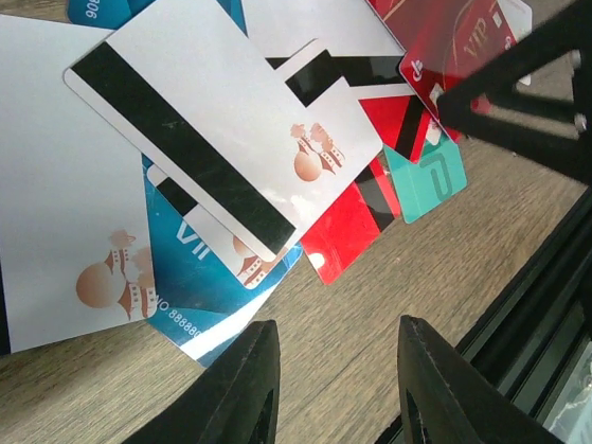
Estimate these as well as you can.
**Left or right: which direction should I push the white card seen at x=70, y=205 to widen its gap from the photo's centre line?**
left

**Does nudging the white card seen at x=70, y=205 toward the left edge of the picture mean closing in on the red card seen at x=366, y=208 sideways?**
no

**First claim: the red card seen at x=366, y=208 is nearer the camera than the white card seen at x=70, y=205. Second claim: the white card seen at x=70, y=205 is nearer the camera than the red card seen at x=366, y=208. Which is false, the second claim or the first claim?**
the first claim

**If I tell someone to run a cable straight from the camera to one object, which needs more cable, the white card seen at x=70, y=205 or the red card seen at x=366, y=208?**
the red card

